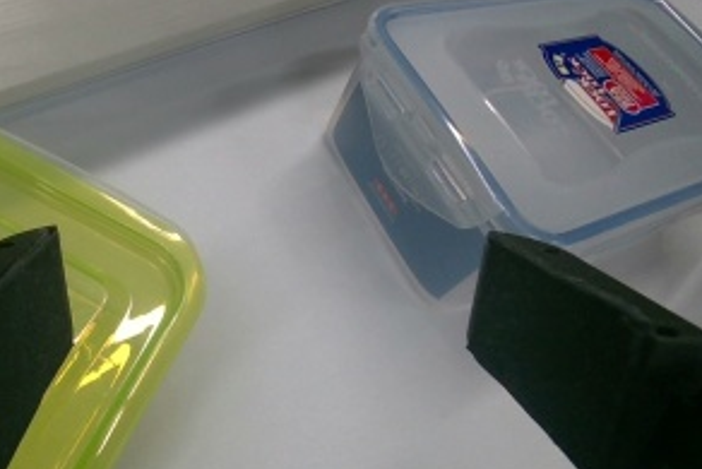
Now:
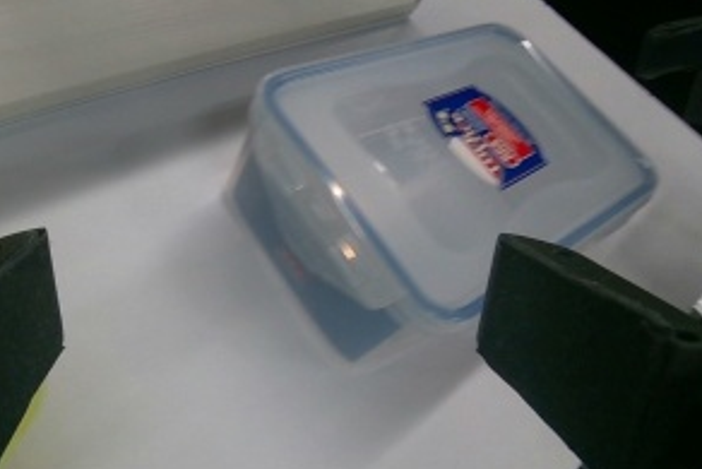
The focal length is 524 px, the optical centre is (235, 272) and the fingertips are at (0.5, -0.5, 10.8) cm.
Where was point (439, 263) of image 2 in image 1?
[544, 189]
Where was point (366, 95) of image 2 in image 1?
[480, 33]
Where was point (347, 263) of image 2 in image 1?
[443, 185]
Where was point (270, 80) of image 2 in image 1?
[382, 12]
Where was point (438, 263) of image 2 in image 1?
[542, 190]
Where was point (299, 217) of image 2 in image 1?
[399, 141]
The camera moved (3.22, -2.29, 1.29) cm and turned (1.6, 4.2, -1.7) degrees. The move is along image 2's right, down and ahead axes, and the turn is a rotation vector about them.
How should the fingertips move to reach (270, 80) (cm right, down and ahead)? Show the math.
In image 1: (382, 12)
Lens distortion: small
Corrected for the turn = (382, 12) rotated by (-1.6, -4.2, 1.7) degrees = (347, 38)
Shift in x = 347 − 270 = 77 px
Pixels from centre = 347 − 235 = 112 px
Depth = (focal length × move right − pixels from centre × move ahead) ÷ shift = (524 × 3.22 − 112 × 1.29) ÷ 77 = (1687.28 − 144.48) ÷ 77 = 1542.8 ÷ 77 = 20.0 cm
Right of the camera = (x − centre x) × depth ÷ focal length = (270 − 235) × 20.0 ÷ 524 = 1.3 cm
Down from the camera = (y − centre y) × depth ÷ focal length = (80 − 272) × 20.0 ÷ 524 = -7.3 cm
Offset = (right, down, depth) − fingertips = (1.3, -7.3, 20.0) − (0.5, -0.5, 10.8) = (0.8, -6.8, 9.2) cm
Is that point where the fingertips would close? no
